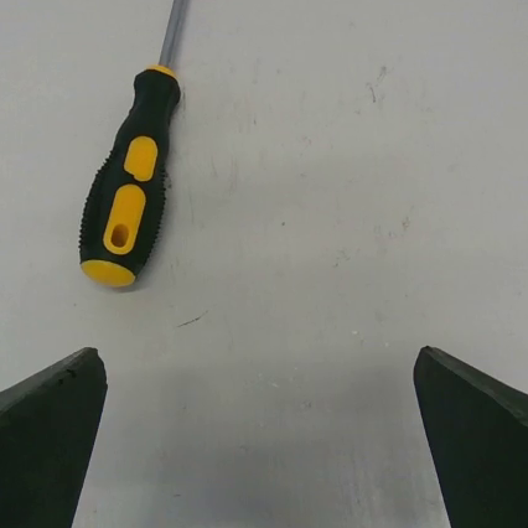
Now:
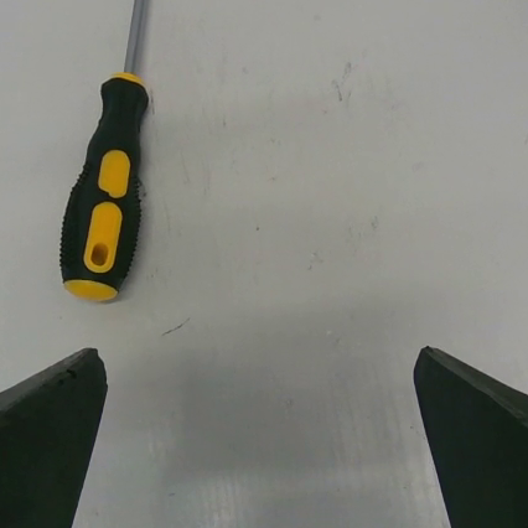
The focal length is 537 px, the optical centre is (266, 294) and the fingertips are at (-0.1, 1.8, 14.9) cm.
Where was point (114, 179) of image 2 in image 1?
[141, 163]
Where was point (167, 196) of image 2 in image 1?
[193, 189]
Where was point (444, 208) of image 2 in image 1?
[478, 211]
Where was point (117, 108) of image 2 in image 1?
[148, 98]
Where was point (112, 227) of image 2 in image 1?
[134, 210]
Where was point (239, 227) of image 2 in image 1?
[265, 221]
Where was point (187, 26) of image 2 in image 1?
[224, 27]
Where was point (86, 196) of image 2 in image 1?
[110, 178]
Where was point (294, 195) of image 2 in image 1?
[323, 192]
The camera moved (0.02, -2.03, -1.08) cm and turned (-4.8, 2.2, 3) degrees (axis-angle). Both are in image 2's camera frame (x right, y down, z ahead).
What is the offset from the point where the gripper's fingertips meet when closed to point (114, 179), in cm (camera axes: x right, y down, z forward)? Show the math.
Same point in image 1: (141, 163)
Lens distortion: small
With the camera's turn undone = (141, 163) rotated by (4.8, -2.2, -3) degrees = (108, 120)
Disparity in y = 120 − 179 = -59 px
Pixels from centre = 120 − 294 = -174 px
Depth = (focal length × move down − pixels from centre × move ahead) ÷ disparity = (537 × (-2.03) − (-174) × (-1.08)) ÷ (-59) = (-1090.11 − 187.92) ÷ (-59) = -1278.03 ÷ (-59) = 21.7 cm
Right of the camera = (x − centre x) × depth ÷ focal length = (114 − 266) × 21.7 ÷ 537 = -6.1 cm
Down from the camera = (y − centre y) × depth ÷ focal length = (179 − 294) × 21.7 ÷ 537 = -4.6 cm
From the fingertips = (right, down, depth) − fingertips = (-6.1, -4.6, 21.7) − (-0.1, 1.8, 14.9) = (-6.0, -6.4, 6.8) cm
Between the fingers? no
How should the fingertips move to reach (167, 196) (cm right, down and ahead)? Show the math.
Same point in image 1: (193, 189)
Lens distortion: small
With the camera's turn undone = (193, 189) rotated by (4.8, -2.2, -3) degrees = (163, 145)
Disparity in y = 145 − 196 = -51 px
Pixels from centre = 145 − 294 = -149 px
Depth = (focal length × move down − pixels from centre × move ahead) ÷ disparity = (537 × (-2.03) − (-149) × (-1.08)) ÷ (-51) = (-1090.11 − 160.92) ÷ (-51) = -1251.03 ÷ (-51) = 24.5 cm
Right of the camera = (x − centre x) × depth ÷ focal length = (167 − 266) × 24.5 ÷ 537 = -4.5 cm
Down from the camera = (y − centre y) × depth ÷ focal length = (196 − 294) × 24.5 ÷ 537 = -4.5 cm
From the fingertips = (right, down, depth) − fingertips = (-4.5, -4.5, 24.5) − (-0.1, 1.8, 14.9) = (-4.4, -6.3, 9.6) cm
Between the fingers? no
